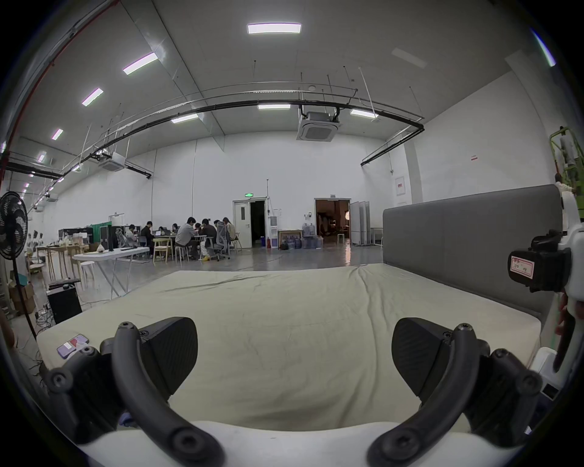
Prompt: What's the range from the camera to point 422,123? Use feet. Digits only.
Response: 17

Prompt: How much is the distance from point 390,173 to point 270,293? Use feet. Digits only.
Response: 30

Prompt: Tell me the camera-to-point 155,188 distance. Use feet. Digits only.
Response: 22

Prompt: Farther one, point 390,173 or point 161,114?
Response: point 390,173

